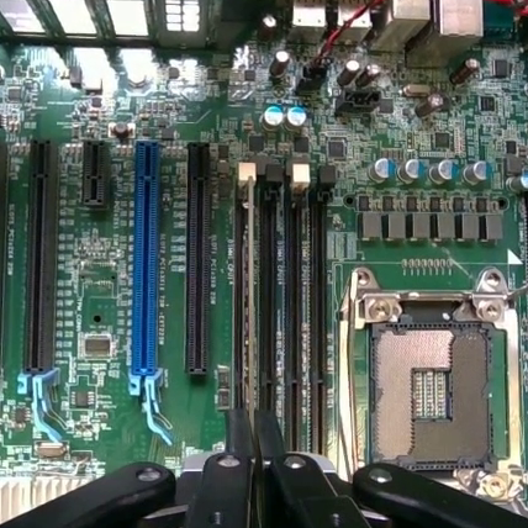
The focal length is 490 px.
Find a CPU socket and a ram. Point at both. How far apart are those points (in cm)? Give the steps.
CPU socket: pixel (431, 391), depth ≈ 19.8 cm
Ram: pixel (249, 299), depth ≈ 19.4 cm
Offset in the image plane ≈ 8.4 cm
Depth offset = 19.8 − 19.4 = 0.4 cm
Straight-line distance = √(offset in the image plane² + depth offset²) = √(8.4² + 0.4²) = 8.4 cm
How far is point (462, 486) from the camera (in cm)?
19.4
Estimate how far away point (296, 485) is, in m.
0.092
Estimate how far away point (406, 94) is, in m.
0.207
